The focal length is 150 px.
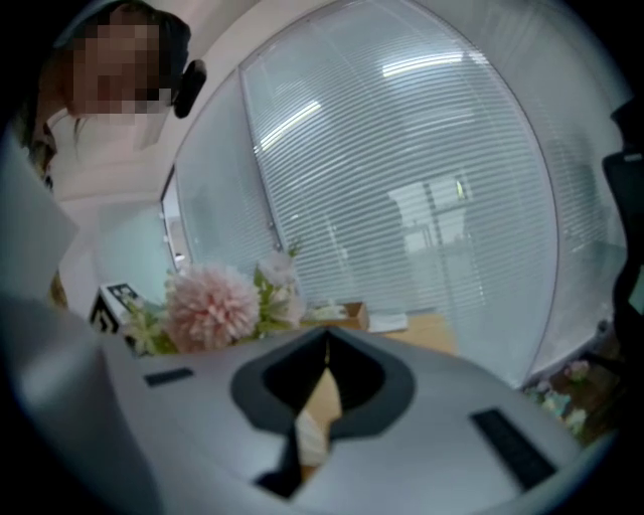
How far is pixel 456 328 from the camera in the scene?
0.401m

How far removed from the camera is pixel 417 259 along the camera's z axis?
436mm

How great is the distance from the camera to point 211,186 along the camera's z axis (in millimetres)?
778

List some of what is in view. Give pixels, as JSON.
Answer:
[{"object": "pink bloom", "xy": [212, 306]}]

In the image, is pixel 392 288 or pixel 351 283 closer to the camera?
pixel 392 288

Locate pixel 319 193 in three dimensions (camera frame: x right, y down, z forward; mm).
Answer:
(-16, -227, 531)

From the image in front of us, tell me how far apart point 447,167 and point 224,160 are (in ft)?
3.380

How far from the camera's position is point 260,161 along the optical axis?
607 millimetres

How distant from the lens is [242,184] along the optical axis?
671 millimetres

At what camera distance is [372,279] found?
51.3 centimetres

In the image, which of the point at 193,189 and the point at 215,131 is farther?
the point at 193,189

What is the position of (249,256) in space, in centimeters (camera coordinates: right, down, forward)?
(-39.2, 0.6, 75.0)

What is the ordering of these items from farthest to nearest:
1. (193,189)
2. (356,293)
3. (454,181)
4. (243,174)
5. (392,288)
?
(193,189), (243,174), (356,293), (392,288), (454,181)

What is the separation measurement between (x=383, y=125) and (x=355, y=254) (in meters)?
0.447

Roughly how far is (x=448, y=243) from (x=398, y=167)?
10.88 inches

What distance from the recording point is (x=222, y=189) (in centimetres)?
73.8

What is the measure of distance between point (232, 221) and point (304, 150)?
1.741ft

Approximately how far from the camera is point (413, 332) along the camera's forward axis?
377mm
